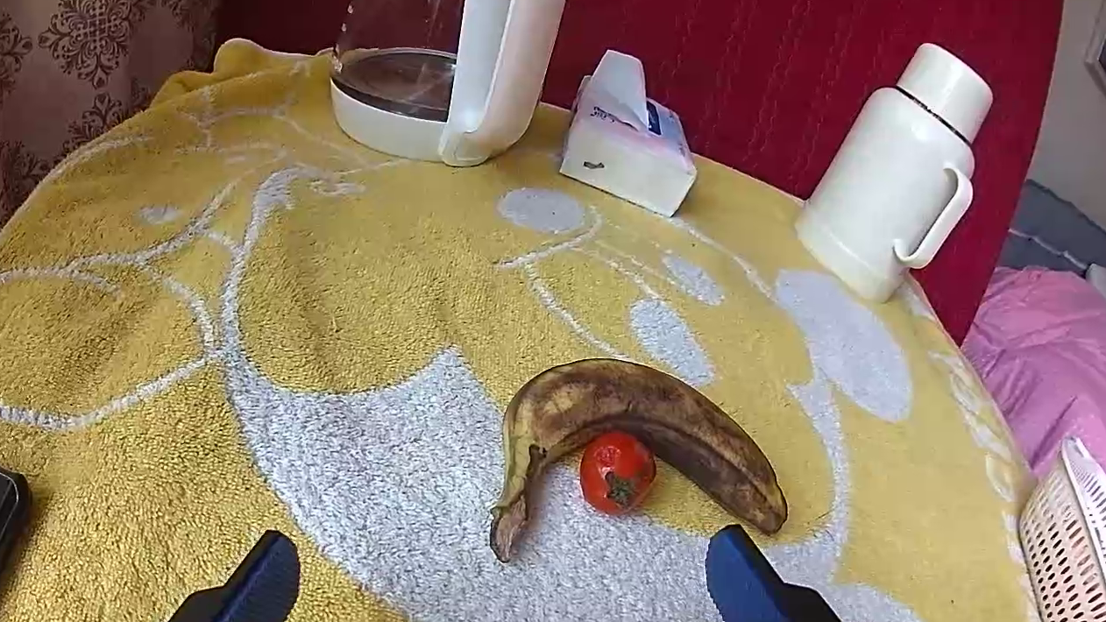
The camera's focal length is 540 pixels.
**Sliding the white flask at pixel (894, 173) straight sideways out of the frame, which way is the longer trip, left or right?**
Left.

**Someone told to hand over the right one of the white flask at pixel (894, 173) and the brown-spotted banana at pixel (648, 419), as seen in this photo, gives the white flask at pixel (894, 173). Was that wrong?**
No.

